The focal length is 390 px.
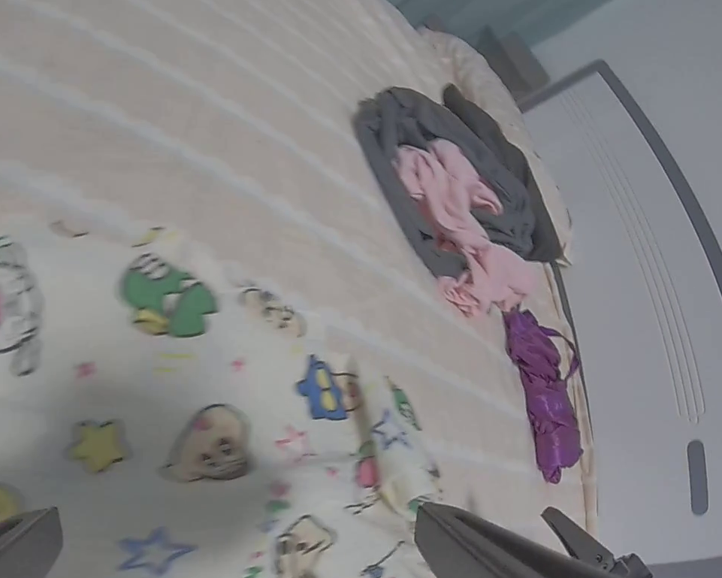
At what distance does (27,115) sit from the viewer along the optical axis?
158mm

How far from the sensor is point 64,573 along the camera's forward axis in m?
0.084

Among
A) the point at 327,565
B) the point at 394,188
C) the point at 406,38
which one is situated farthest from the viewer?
the point at 406,38

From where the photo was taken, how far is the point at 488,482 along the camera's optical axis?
0.440 meters

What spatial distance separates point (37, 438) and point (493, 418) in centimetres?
50.2

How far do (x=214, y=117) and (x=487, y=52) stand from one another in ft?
5.279

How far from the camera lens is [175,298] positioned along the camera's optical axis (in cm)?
16.6

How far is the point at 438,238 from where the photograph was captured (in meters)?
0.480

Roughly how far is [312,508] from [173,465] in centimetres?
7.2

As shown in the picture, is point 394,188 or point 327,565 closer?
point 327,565

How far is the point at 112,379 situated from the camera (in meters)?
0.134

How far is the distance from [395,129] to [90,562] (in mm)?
521

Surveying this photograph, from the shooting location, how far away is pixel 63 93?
181mm

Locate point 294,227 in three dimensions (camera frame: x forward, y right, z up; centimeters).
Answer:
(30.3, -5.0, 4.9)

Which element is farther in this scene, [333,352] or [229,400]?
[333,352]

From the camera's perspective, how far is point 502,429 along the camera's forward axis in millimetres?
510

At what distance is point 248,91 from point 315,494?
1.072ft

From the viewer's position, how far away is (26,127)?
0.156 m

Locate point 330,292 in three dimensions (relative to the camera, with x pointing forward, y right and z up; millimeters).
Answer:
(310, -24, -2)

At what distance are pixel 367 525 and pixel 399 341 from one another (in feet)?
0.623

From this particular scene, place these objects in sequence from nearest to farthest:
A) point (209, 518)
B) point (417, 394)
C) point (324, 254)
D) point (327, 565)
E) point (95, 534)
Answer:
point (95, 534) → point (209, 518) → point (327, 565) → point (324, 254) → point (417, 394)

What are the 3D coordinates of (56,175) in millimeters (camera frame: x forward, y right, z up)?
(163, -157, 67)
